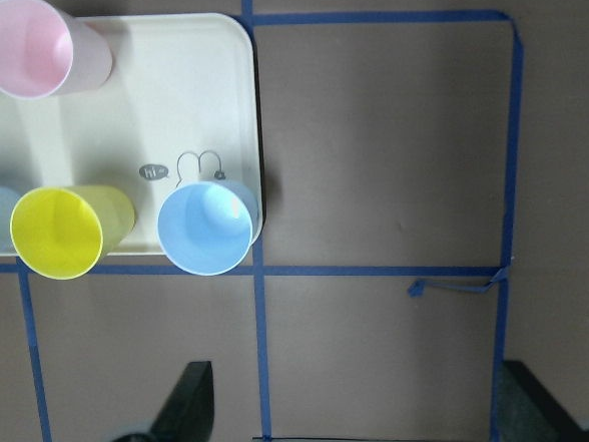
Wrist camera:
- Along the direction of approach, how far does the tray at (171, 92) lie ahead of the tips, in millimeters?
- It's 283 mm.
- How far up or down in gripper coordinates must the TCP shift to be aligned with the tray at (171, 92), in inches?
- Go 5.0 in up.
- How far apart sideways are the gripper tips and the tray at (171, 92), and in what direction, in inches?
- Looks like 6.1 in to the left.
